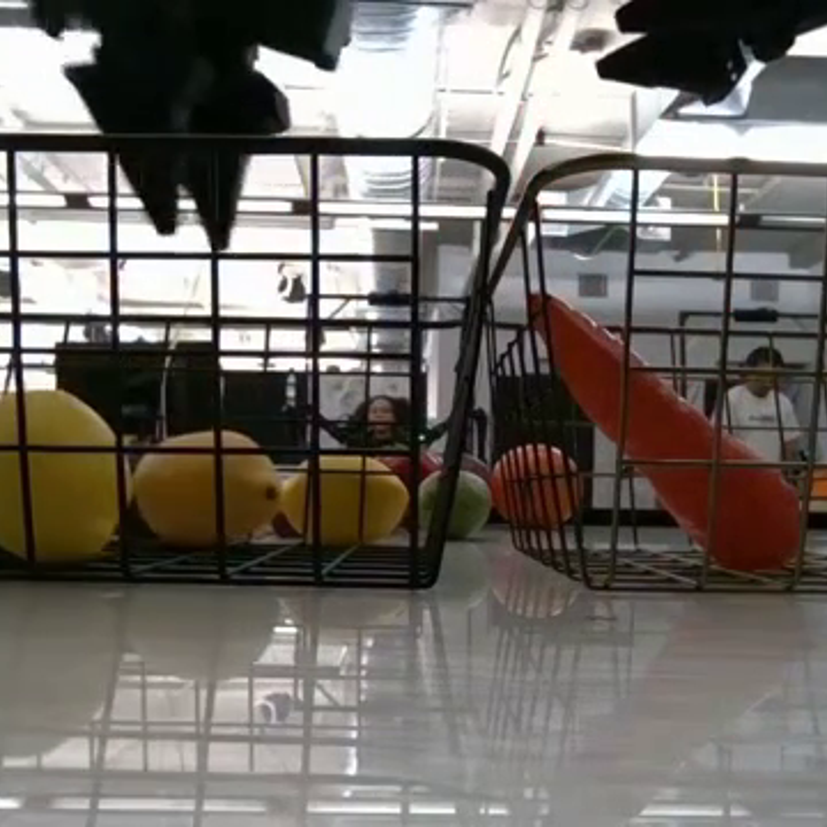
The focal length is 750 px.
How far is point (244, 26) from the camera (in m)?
0.366
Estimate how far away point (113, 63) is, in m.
0.312
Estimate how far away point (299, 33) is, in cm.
34.6
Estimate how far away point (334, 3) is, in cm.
34.8
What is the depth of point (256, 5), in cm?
34.6
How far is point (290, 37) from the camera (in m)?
0.362
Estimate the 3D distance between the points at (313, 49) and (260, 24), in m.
0.028
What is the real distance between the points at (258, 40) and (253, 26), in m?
0.023
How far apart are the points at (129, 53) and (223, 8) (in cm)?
5.6
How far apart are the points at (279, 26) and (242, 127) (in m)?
0.079
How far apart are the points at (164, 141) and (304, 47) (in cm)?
8.9
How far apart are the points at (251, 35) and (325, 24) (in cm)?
5.1
